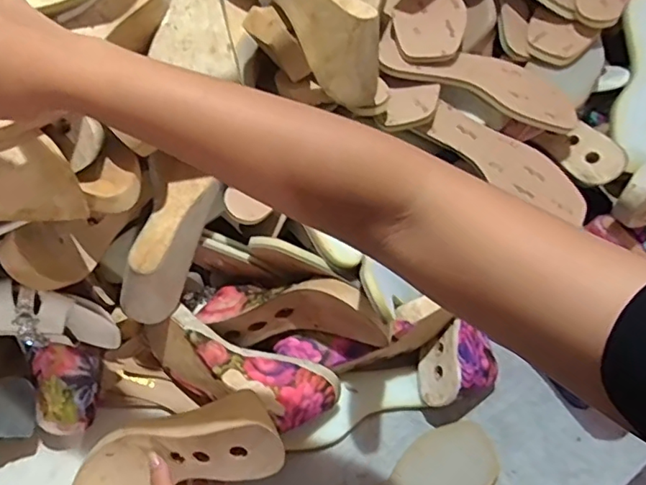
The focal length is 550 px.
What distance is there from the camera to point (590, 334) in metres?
0.244

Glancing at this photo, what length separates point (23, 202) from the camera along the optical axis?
1.402 ft

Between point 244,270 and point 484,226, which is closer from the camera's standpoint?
point 484,226

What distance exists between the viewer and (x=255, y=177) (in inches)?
12.17

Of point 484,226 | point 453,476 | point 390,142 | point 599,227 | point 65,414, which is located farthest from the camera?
point 599,227

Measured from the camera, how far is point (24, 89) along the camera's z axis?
306 millimetres

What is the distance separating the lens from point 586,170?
0.671m

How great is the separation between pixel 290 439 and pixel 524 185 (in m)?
0.383

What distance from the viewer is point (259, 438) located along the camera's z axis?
1.507 feet

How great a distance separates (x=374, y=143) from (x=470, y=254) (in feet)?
0.266

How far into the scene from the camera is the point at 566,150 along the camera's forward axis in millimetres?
697

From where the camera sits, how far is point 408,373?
652 mm

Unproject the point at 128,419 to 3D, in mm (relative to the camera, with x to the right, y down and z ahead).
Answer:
(-215, 195, 592)

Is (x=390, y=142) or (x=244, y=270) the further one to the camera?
(x=244, y=270)

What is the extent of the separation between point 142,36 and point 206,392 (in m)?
0.363

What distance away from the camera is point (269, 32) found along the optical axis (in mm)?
477

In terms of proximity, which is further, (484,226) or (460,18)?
(460,18)

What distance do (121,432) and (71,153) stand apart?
10.39 inches

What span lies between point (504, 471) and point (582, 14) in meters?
0.557

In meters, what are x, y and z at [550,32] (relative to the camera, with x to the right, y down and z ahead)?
(0.285, -0.264, 0.711)

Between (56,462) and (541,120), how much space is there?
2.139 feet

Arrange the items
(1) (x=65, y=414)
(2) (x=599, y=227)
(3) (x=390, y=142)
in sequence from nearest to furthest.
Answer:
(3) (x=390, y=142), (1) (x=65, y=414), (2) (x=599, y=227)

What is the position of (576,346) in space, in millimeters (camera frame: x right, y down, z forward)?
(111, 46, 249)
